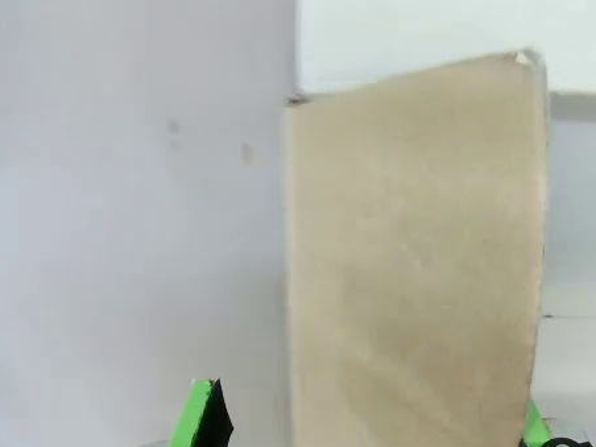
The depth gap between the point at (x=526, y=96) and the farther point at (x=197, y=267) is 24.2 centimetres.
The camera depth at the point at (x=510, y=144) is 9.7 centimetres.
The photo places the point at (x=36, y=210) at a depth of 37.6 centimetres.
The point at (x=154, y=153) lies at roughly 33.4 centimetres from the camera.
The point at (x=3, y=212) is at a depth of 39.0 centimetres.
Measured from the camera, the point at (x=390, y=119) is 12.8 centimetres away.
